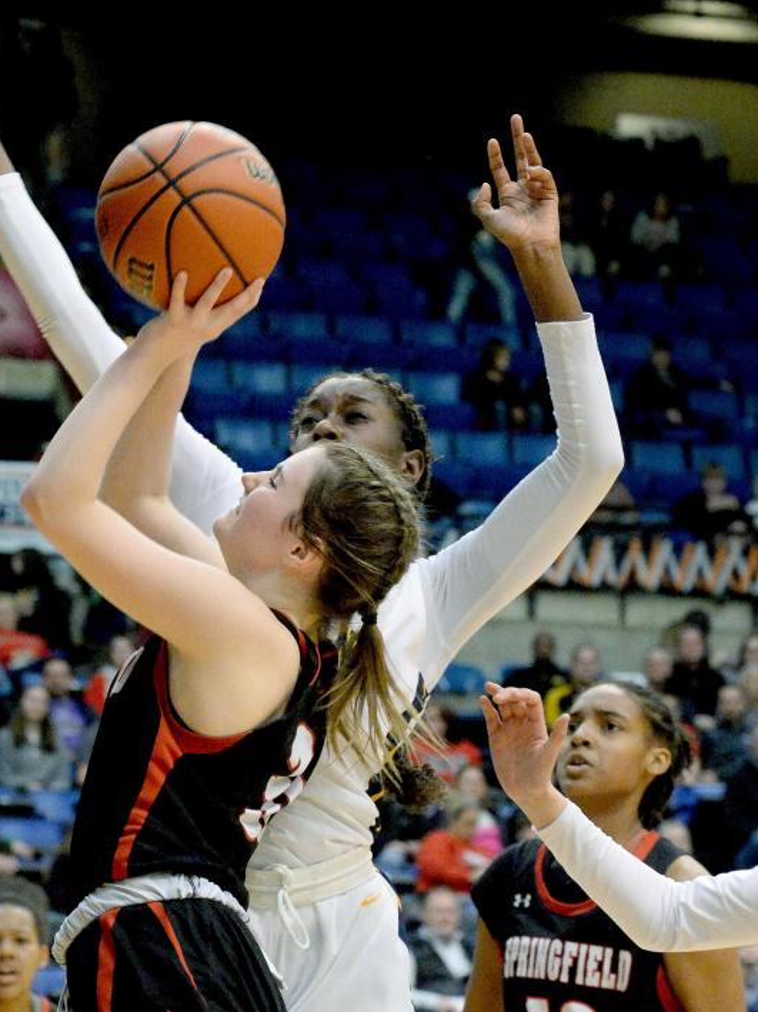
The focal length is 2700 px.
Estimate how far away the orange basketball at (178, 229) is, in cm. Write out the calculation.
Opposite edges: (94, 217), (286, 217)
Physical size ≈ 26.9 cm
Size in pixels = 286 - 94 = 192 px
Depth = focal length · physical size / size in pixels = 2700 · 26.9 / 192 = 378.3 cm
